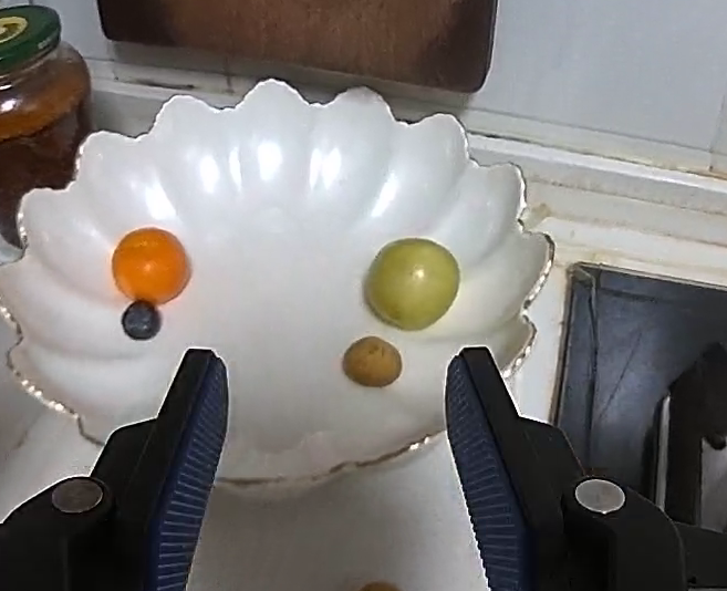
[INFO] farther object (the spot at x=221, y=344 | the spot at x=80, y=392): spot at x=221, y=344
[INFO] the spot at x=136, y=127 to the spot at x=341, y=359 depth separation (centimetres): 14
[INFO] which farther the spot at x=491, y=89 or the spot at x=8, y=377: spot at x=491, y=89
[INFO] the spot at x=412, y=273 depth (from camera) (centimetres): 34
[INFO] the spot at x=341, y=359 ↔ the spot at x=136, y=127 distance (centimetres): 27
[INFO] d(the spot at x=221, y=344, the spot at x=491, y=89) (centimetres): 23
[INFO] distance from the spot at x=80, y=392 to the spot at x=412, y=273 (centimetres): 17
